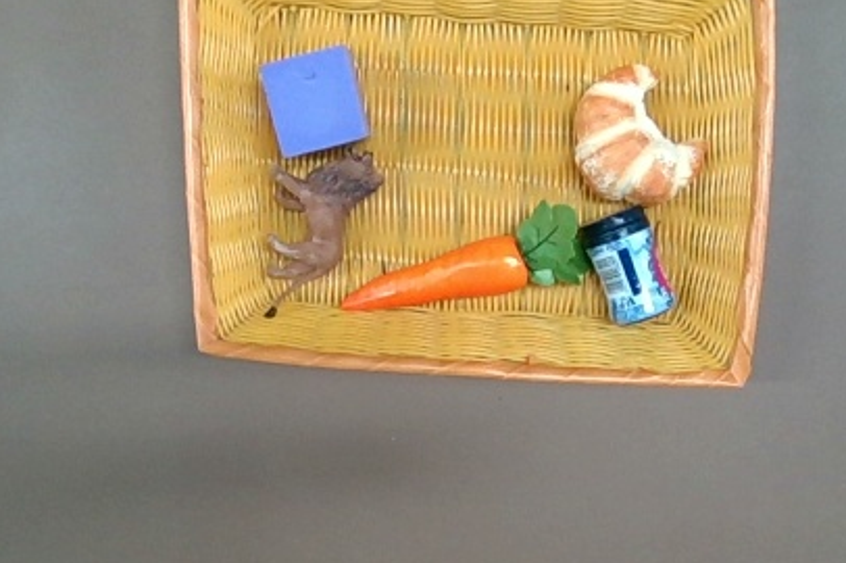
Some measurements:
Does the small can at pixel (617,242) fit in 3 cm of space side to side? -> no
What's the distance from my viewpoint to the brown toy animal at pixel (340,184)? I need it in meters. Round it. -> The camera is 0.58 m from the brown toy animal at pixel (340,184).
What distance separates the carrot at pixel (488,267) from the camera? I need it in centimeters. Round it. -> Estimated at 59 cm.
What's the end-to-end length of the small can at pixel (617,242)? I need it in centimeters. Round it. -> I'd guess 8 cm.
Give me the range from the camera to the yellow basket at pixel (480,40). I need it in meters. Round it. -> 0.58 m, roughly.
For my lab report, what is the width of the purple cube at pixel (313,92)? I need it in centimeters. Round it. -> 6 cm wide.
